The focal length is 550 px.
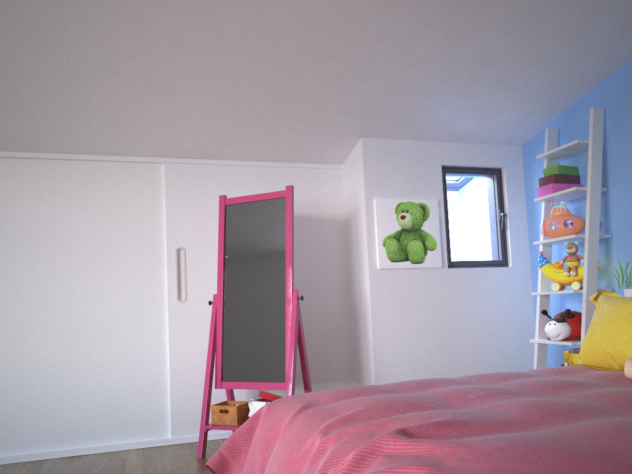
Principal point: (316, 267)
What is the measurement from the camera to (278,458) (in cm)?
170

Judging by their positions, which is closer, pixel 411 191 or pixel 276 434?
pixel 276 434

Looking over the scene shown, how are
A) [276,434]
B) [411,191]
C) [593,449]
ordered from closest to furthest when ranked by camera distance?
[593,449], [276,434], [411,191]

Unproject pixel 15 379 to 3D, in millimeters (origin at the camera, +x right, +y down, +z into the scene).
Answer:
(-1700, 639, 3094)

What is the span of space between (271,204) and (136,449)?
1645mm

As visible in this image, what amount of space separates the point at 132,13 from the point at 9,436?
235 centimetres

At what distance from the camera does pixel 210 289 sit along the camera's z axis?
3447 mm

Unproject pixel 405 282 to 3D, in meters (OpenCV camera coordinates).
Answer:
(0.57, 0.10, 3.46)

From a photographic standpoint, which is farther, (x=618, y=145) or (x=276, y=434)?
(x=618, y=145)

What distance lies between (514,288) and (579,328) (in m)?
0.70

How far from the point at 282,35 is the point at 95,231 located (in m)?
1.65

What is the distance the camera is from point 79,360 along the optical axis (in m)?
3.20

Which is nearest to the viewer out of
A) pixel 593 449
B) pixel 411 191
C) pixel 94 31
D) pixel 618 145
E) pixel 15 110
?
pixel 593 449

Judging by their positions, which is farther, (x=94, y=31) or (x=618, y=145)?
(x=618, y=145)

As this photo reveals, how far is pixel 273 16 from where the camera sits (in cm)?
237

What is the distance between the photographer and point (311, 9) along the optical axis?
2362mm

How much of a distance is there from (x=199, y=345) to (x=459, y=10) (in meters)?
2.34

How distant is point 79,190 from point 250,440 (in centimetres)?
201

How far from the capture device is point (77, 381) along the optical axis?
10.5 ft

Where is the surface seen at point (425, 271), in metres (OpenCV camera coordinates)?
(0.70, 0.03, 3.51)

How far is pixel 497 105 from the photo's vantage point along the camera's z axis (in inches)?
129

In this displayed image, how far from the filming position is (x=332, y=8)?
2.37m

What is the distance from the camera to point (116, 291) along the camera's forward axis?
330cm
